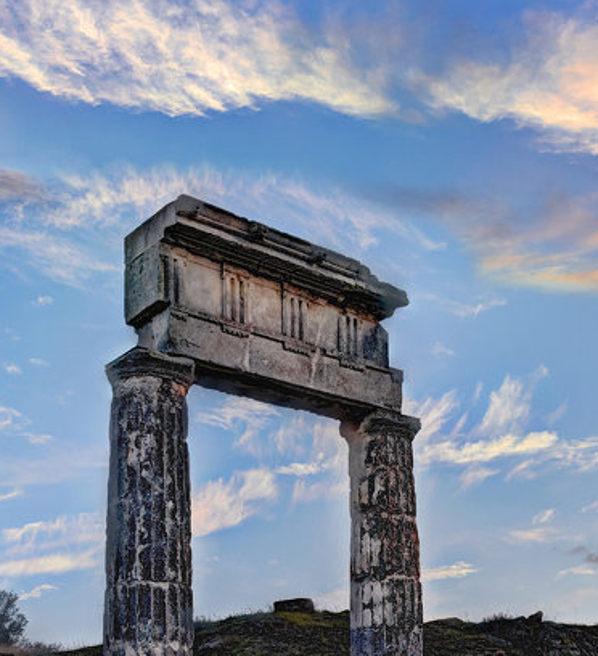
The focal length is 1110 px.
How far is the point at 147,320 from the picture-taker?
1164 centimetres

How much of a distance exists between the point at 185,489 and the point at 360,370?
123 inches

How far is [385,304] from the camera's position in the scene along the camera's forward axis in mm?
13600

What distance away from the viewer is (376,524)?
41.6ft

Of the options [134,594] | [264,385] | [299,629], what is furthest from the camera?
[299,629]

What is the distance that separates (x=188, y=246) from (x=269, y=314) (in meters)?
1.31

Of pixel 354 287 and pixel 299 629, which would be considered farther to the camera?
pixel 299 629

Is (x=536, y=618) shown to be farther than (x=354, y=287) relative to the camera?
Yes

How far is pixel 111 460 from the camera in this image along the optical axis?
10.8 metres

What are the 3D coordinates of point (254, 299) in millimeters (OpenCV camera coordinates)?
(-497, -308, 12341)

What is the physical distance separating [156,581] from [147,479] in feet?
3.20

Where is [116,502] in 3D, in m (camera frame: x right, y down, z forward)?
(-1.77, 1.69, 10.60)

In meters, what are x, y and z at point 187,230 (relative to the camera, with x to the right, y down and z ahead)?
(-1.17, -1.01, 11.58)

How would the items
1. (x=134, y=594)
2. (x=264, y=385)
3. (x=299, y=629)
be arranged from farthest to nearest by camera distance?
1. (x=299, y=629)
2. (x=264, y=385)
3. (x=134, y=594)

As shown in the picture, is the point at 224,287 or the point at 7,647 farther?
the point at 7,647

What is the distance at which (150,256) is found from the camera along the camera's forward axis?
11.6 meters

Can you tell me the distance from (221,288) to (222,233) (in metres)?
0.59

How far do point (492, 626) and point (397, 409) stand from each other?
48.4 ft

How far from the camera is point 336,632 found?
79.1 ft

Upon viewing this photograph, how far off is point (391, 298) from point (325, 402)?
64.1 inches

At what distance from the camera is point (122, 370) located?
10972mm

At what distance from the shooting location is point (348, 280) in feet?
43.2

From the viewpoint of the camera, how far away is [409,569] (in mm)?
12619
